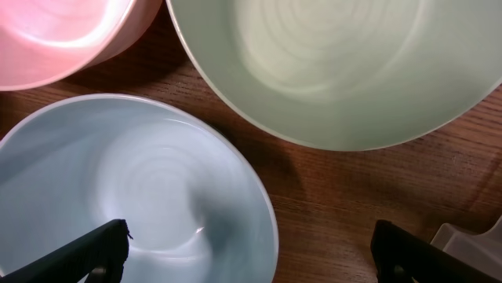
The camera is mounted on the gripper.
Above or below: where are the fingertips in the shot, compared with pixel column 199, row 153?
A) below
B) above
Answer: A)
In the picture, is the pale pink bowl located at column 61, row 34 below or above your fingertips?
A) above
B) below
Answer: A)
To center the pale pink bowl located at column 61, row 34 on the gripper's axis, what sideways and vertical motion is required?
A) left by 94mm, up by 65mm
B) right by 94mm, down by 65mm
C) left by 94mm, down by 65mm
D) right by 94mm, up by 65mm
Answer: A)
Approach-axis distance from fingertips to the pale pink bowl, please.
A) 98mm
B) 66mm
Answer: B)
